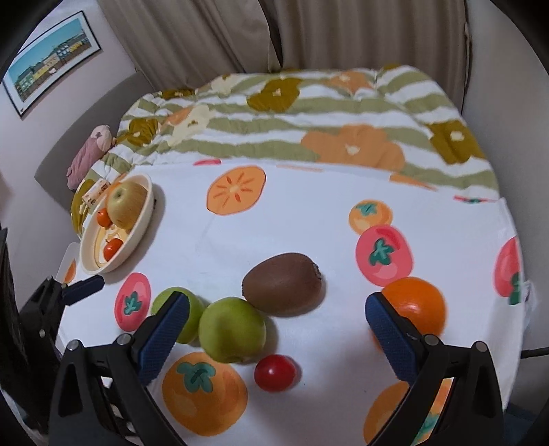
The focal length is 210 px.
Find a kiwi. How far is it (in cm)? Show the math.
Position in the image: (284, 285)
Opposite edges: (242, 284), (321, 284)
Span in pixels = 321 - 242 = 79 px
True span: about 6.5 cm
Depth = focal length * true span / span in pixels = 210 * 6.5 / 79 = 17.3 cm
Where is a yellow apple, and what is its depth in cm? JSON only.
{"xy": [126, 199], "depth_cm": 24.2}
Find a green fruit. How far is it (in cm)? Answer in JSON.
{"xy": [231, 327], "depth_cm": 13.6}
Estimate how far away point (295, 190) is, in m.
0.243
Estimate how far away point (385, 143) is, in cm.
46.6
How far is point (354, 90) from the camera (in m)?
0.663
